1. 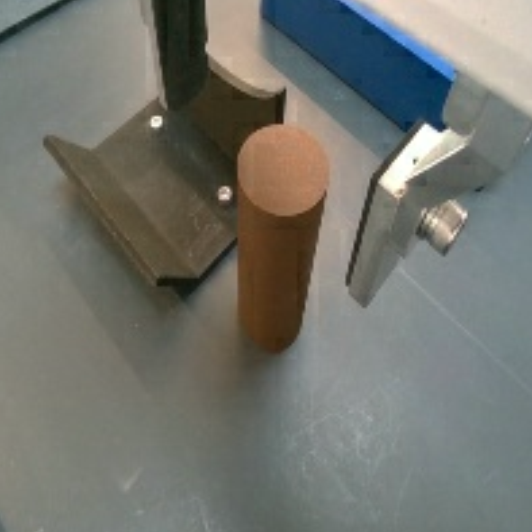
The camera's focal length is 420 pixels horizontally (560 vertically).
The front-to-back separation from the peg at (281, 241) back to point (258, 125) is 8.4 centimeters.
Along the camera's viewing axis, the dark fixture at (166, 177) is 29.9 centimeters out.
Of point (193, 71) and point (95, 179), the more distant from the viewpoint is point (95, 179).
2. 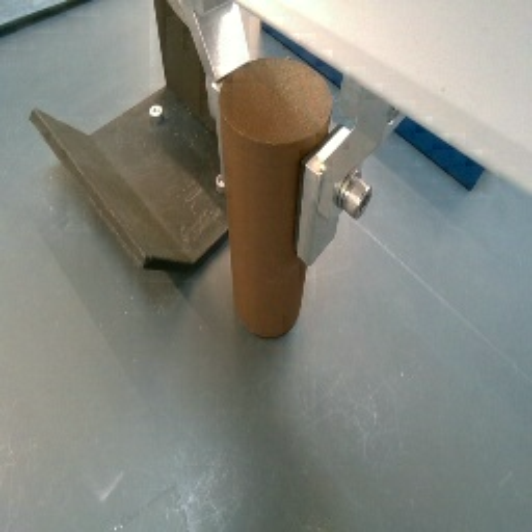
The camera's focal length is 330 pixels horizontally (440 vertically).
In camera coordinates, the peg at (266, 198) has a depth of 12.2 centimeters.
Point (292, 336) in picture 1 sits 25.1 centimeters from the camera.
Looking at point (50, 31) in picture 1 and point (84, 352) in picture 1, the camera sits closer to point (84, 352) in picture 1.
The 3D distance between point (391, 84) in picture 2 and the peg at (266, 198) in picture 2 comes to 5.8 centimeters.
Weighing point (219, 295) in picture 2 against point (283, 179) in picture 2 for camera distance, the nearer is point (283, 179) in picture 2.
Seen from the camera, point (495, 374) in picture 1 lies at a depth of 25.7 centimeters.
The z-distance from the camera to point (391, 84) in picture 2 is 7.2 centimeters.
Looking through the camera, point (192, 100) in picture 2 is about 24.8 centimeters away.
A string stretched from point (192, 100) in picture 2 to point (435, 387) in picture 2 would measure 22.0 centimeters.
